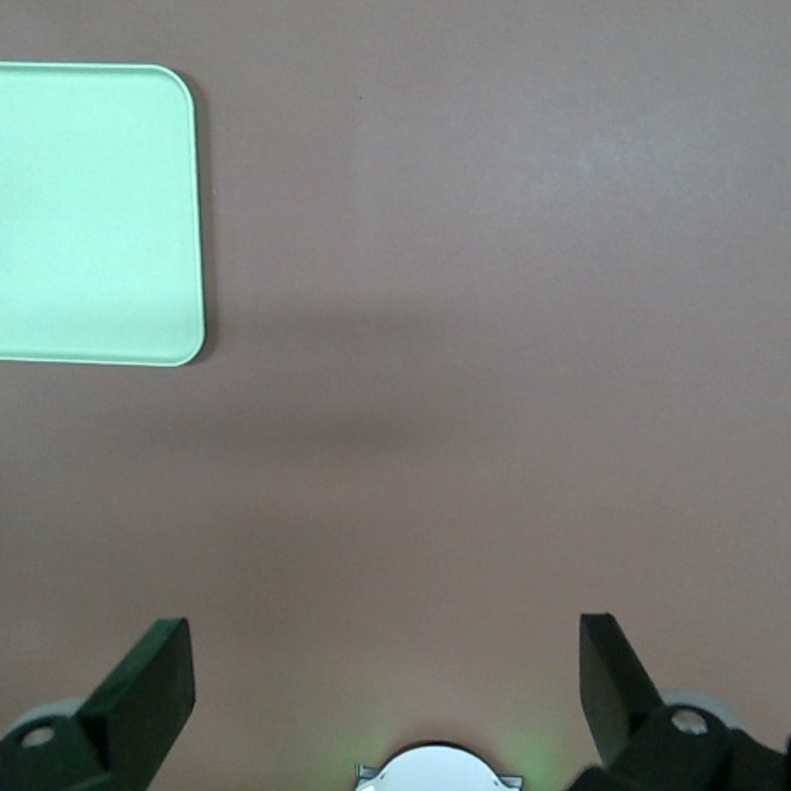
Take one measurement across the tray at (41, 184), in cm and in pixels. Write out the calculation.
Actual size ~ 26.5 cm
Opposite edges: (42, 65), (42, 358)
Apparent size = 358 - 65 = 293 px
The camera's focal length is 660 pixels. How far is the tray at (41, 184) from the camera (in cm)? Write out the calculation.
Distance from the camera = focal length * actual size / apparent size = 660 * 26.5 / 293 = 59.7 cm
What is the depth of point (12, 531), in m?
0.69
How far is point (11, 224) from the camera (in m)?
0.61
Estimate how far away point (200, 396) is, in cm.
64.0
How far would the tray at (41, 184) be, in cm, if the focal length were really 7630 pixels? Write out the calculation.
Distance from the camera = focal length * actual size / apparent size = 7630 * 26.5 / 293 = 690.1 cm
